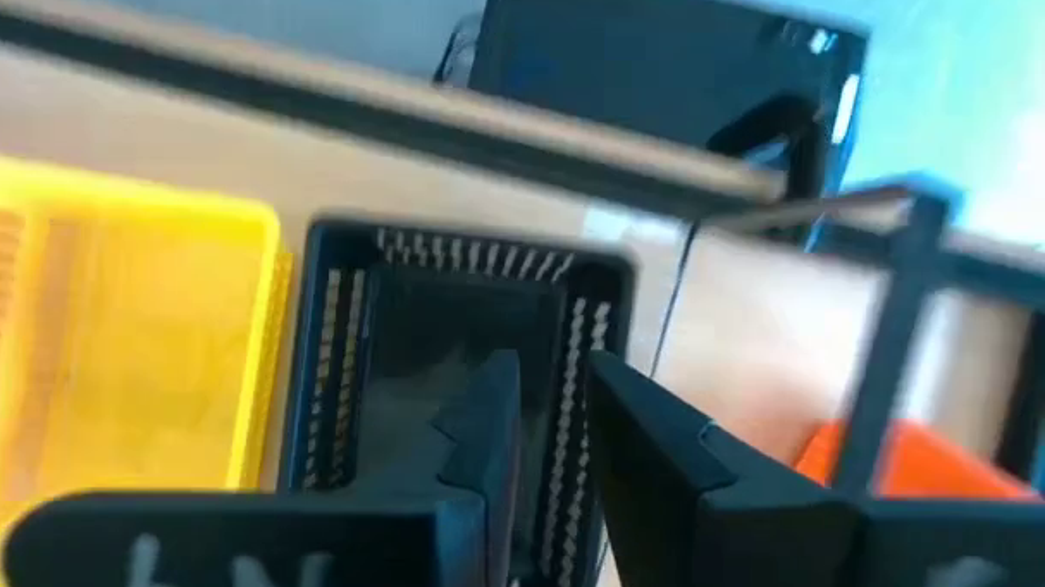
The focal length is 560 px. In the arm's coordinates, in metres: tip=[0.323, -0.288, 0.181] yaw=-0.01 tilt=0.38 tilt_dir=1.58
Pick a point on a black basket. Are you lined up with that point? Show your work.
Black basket: pixel (427, 296)
Going straight down, the gripper lands at: (519, 335)
Error right in the image ≈ -0.041 m
Error up in the image ≈ 0.018 m
Image right, in the arm's axes = (cos(yaw), sin(yaw)) = (cos(-0.01), sin(-0.01)) = (1.000, -0.010)
Image up, in the arm's axes = (-sin(yaw), cos(yaw)) = (0.010, 1.000)
Move = error right × image right + error up × image up = -0.041 × (1.000, -0.010) + 0.018 × (0.010, 1.000) = (-0.041, 0.018) m
New position = tip + move = (0.323, -0.288) + (-0.041, 0.018) = (0.282, -0.270) m
Distance to move = √((-0.041)² + 0.018²) = 0.045 m
Lined up (within 0.02 m)? 0.045 ≥ 0.02, so no
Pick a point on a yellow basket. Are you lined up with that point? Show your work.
Yellow basket: pixel (117, 272)
Going straight down, the gripper lands at: (519, 335)
Error right in the image ≈ -0.186 m
Error up in the image ≈ 0.028 m
Image right, in the arm's axes = (cos(yaw), sin(yaw)) = (cos(-0.01), sin(-0.01)) = (1.000, -0.010)
Image up, in the arm's axes = (-sin(yaw), cos(yaw)) = (0.010, 1.000)
Move = error right × image right + error up × image up = -0.186 × (1.000, -0.010) + 0.028 × (0.010, 1.000) = (-0.186, 0.030) m
New position = tip + move = (0.323, -0.288) + (-0.186, 0.030) = (0.137, -0.258) m
Distance to move = √((-0.186)² + 0.030²) = 0.188 m
Lined up (within 0.02 m)? 0.188 ≥ 0.02, so no
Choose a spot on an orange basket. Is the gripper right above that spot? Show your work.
Orange basket: pixel (932, 470)
Going straight down, the gripper lands at: (519, 335)
Error right in the image ≈ 0.185 m
Error up in the image ≈ -0.059 m
Image right, in the arm's axes = (cos(yaw), sin(yaw)) = (cos(-0.01), sin(-0.01)) = (1.000, -0.010)
Image up, in the arm's axes = (-sin(yaw), cos(yaw)) = (0.010, 1.000)
Move = error right × image right + error up × image up = 0.185 × (1.000, -0.010) + (-0.059) × (0.010, 1.000) = (0.184, -0.061) m
New position = tip + move = (0.323, -0.288) + (0.184, -0.061) = (0.507, -0.349) m
Distance to move = √(0.184² + (-0.061)²) = 0.194 m
Lined up (within 0.02 m)? 0.194 ≥ 0.02, so no
